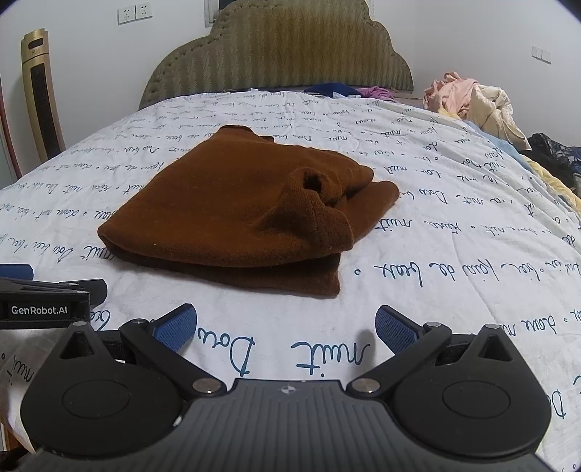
Q: Range to the brown sweater at column 232, row 214, in millimetres?
A: 214 millimeters
Q: Range to the point at column 306, row 311, in millimetres?
A: 173 millimeters
Q: Range to the padded headboard at column 276, row 51, in millimetres?
A: 1256 millimeters
